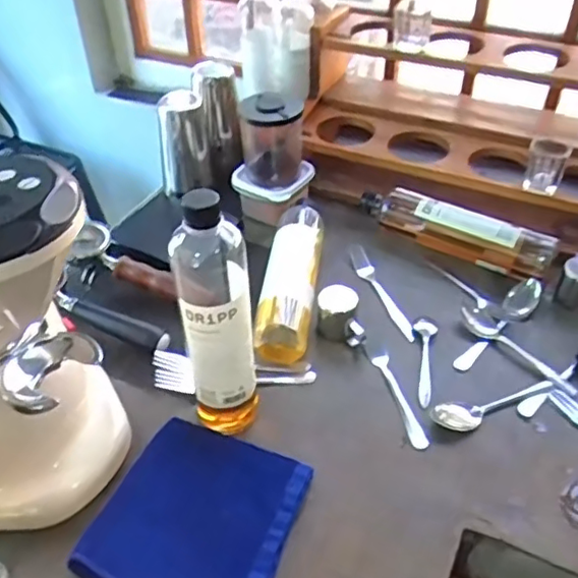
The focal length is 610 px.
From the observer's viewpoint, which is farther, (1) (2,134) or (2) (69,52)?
(1) (2,134)

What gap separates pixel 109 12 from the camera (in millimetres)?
1264

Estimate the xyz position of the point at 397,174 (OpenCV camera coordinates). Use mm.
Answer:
(158, -167, 894)

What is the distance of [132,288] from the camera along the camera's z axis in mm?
807

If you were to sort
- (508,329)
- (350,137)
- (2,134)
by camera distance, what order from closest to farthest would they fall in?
1. (508,329)
2. (350,137)
3. (2,134)

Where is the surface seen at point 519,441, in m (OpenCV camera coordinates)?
(0.243, 0.160, 0.645)

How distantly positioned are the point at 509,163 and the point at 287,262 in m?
0.382

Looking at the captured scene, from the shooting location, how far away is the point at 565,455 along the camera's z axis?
632 millimetres

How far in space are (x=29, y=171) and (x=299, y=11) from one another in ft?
2.314

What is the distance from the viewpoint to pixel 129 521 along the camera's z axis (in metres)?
0.555

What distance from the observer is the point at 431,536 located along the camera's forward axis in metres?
0.569

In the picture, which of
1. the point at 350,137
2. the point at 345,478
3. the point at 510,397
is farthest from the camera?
the point at 350,137

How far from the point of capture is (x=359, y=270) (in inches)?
33.07

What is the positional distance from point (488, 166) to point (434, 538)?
0.606 m

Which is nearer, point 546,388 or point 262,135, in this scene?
point 546,388

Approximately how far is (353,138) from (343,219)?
194mm

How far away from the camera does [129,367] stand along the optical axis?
2.325ft

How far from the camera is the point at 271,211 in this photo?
90.9 centimetres

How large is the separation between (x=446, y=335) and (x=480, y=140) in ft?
1.132

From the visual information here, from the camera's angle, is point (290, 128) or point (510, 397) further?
point (290, 128)

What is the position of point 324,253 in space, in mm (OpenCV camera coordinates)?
(49, -49, 862)

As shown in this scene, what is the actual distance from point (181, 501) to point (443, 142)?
0.656 m

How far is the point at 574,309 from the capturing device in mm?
778
